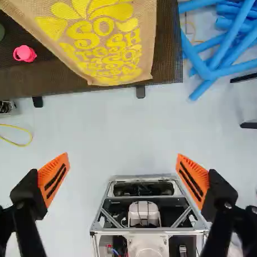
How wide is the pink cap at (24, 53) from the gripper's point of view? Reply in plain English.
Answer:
roughly 5.3 centimetres
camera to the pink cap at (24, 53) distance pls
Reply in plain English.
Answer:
44.0 centimetres.
